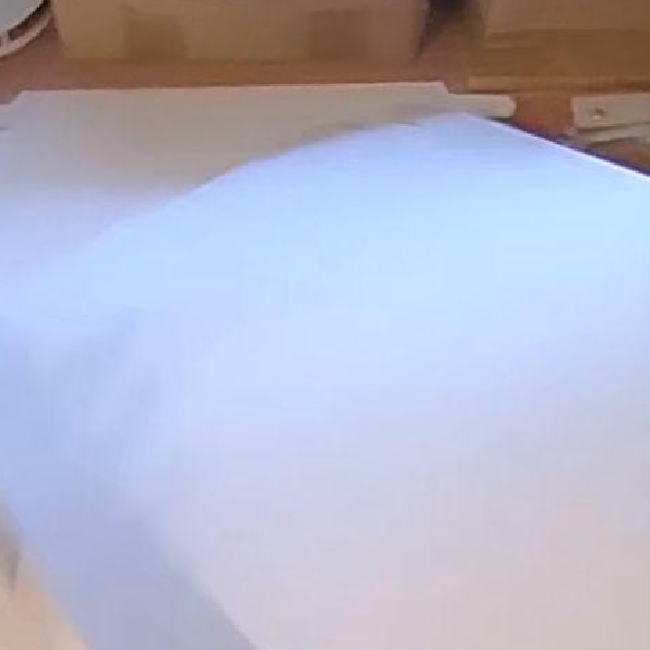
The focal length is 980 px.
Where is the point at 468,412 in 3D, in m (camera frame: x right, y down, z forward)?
(0.065, 0.040, 0.458)

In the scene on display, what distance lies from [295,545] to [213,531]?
35 mm

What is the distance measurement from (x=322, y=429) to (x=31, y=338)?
0.181 metres

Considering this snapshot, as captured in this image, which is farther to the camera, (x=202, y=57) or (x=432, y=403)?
(x=202, y=57)

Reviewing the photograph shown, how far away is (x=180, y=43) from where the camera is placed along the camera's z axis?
688mm

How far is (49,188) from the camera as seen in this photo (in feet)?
2.069

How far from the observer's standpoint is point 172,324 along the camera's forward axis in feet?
1.743

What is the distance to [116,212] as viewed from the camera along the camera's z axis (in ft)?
2.007

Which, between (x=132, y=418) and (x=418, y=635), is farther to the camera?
(x=132, y=418)

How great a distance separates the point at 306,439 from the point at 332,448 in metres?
0.014

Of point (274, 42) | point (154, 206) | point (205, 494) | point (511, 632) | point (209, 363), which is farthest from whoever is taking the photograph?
point (274, 42)

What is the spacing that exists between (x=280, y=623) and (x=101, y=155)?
0.374 meters

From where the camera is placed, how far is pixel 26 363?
514 mm

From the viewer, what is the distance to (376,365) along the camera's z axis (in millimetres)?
489

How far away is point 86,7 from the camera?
2.159 feet

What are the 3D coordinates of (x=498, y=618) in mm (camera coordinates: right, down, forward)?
(65, 110, 380)

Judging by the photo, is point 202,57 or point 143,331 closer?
point 143,331

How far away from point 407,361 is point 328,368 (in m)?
0.039

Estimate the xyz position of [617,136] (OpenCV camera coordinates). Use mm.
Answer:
(206, -134, 706)

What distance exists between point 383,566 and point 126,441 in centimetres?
13.9

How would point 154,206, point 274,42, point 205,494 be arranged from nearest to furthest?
1. point 205,494
2. point 154,206
3. point 274,42

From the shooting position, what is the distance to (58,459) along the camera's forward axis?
17.84 inches

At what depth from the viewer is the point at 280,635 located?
14.81 inches
